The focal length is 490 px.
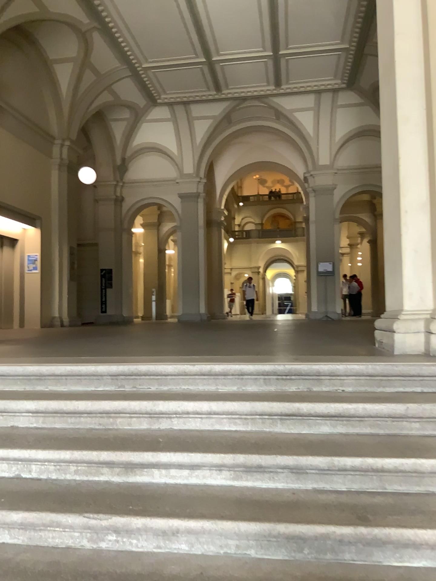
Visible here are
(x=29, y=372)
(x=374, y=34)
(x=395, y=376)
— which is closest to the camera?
(x=395, y=376)

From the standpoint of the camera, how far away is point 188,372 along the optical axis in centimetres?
273

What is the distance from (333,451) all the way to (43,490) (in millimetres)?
1219

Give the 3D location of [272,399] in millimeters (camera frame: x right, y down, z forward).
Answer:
(289, 602, 2539)

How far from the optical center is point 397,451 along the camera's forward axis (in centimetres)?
206

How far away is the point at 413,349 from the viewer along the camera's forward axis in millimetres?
2996

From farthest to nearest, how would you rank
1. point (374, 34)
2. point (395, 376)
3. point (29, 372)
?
point (374, 34)
point (29, 372)
point (395, 376)

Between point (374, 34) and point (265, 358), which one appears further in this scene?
point (374, 34)

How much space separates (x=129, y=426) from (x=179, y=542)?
2.27ft

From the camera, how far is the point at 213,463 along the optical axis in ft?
6.77

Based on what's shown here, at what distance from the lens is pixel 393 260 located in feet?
10.5

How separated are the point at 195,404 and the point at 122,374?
19.2 inches

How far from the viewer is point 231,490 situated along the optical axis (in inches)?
76.5

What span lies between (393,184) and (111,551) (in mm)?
2703

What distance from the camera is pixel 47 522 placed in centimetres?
184

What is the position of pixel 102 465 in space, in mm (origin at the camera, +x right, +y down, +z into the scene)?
(-501, 791, 2123)

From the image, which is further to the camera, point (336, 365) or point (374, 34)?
point (374, 34)

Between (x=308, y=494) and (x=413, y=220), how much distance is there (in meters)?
2.01

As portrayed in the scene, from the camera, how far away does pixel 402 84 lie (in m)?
3.25

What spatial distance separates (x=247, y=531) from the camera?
1.74m

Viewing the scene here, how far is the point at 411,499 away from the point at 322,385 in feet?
2.44

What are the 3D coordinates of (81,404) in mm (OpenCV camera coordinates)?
(-701, 621, 2520)
